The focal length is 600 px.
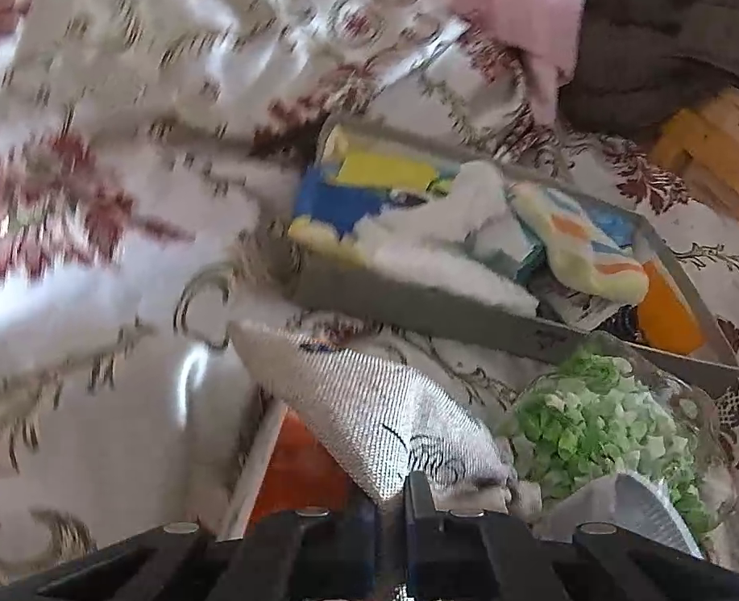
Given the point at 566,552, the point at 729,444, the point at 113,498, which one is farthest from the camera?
the point at 729,444

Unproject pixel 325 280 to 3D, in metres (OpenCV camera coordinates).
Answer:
(-0.026, -0.012, 0.362)

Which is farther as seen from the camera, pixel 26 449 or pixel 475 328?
pixel 475 328

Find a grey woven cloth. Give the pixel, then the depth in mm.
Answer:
(374, 406), 137 mm

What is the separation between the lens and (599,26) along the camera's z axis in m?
0.770

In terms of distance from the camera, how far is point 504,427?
308 millimetres

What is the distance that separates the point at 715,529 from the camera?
11.82 inches

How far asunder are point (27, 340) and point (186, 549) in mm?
193

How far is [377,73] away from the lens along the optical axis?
58.6 centimetres

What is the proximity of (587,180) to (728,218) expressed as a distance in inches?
7.22

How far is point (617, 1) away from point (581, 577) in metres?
0.904

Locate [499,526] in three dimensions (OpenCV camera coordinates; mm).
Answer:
(22, 39, 97)

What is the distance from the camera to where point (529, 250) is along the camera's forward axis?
14.71 inches

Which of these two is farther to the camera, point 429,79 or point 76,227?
point 429,79

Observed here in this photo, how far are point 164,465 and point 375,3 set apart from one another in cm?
60.0

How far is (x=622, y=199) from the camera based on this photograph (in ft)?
2.182

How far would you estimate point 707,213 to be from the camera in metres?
0.604

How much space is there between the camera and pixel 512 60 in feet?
2.472
